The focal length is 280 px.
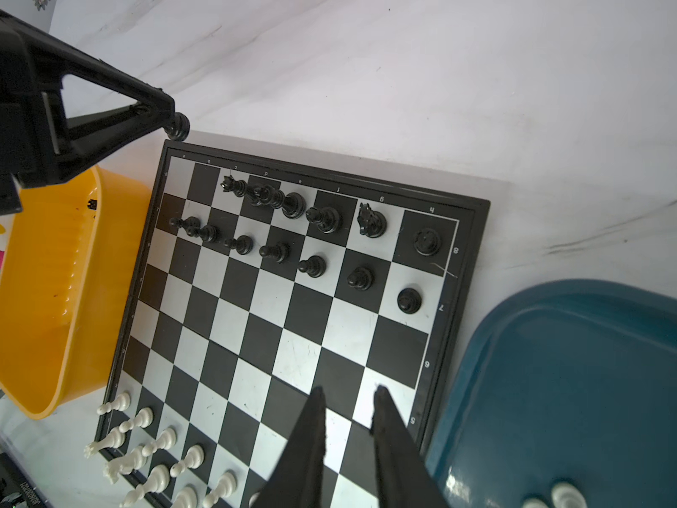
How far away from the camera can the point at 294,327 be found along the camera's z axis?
22.6cm

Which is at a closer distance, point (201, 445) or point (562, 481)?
point (562, 481)

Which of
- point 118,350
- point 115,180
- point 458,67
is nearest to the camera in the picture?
point 458,67

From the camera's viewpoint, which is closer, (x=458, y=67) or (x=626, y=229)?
(x=626, y=229)

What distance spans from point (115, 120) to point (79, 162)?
0.117ft

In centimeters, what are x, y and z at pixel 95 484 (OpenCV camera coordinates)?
(-28.1, 25.1, 35.0)

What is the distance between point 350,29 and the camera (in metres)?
0.240

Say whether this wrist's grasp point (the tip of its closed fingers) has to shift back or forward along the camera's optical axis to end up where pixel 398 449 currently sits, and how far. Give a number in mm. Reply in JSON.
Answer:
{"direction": "back", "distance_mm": 29}

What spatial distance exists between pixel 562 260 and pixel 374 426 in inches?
6.36

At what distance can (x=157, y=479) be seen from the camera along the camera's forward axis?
0.266 metres

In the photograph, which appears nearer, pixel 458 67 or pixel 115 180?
pixel 458 67

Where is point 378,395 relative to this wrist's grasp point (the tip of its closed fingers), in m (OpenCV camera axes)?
(0.011, -0.006, -0.009)

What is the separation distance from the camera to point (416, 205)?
0.628 feet

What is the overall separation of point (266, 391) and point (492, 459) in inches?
6.43

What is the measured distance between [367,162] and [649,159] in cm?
17.4

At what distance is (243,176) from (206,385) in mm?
176

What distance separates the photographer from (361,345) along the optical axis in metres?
0.203

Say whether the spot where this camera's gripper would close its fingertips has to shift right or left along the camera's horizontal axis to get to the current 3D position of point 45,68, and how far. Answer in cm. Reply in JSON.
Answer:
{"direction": "left", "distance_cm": 13.1}

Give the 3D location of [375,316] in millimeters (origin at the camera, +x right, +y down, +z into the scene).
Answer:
(26, 40, 200)

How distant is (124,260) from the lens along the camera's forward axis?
0.297 meters

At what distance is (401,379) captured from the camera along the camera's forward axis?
0.191 m

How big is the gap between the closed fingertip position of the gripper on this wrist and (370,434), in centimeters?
12.8

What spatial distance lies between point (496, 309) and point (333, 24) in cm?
25.9

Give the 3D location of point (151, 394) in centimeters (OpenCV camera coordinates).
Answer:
(-18.2, 12.8, 28.9)

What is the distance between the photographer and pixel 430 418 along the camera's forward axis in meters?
0.182

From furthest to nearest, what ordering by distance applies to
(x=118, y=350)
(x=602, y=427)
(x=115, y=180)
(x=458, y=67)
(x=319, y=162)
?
(x=118, y=350) → (x=115, y=180) → (x=319, y=162) → (x=458, y=67) → (x=602, y=427)

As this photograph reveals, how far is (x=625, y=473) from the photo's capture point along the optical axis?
0.156 m
